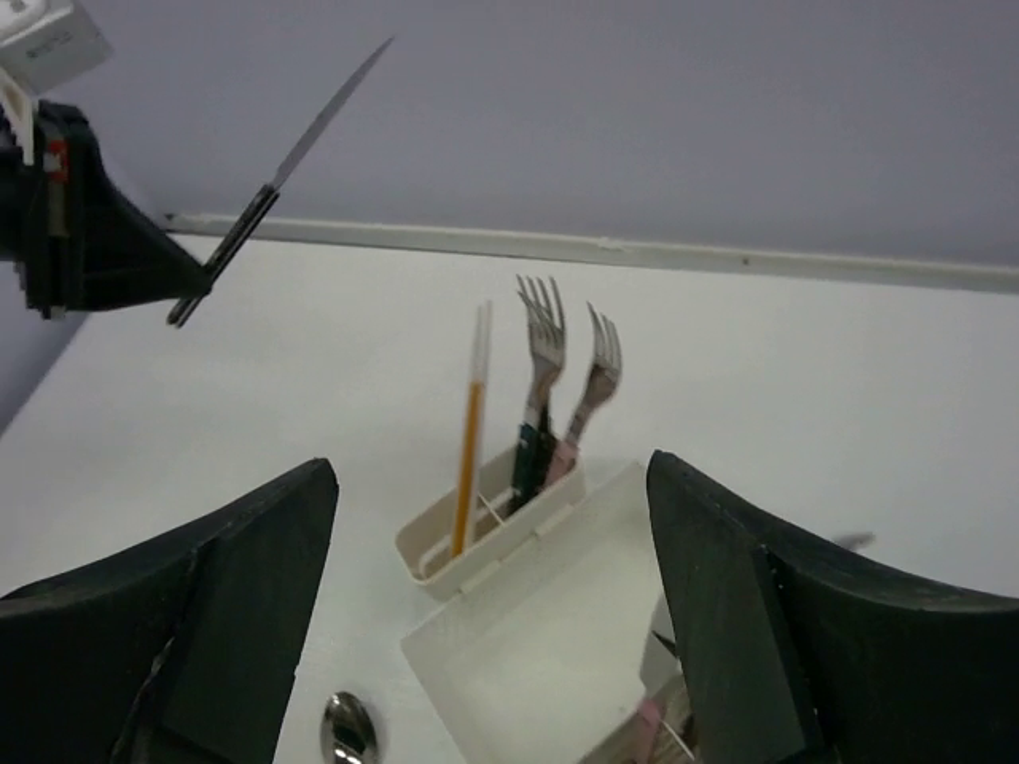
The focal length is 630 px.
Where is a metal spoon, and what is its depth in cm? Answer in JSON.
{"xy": [347, 731], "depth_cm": 44.0}
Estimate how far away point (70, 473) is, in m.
0.633
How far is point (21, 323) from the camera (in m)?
0.709
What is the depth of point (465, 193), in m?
0.698
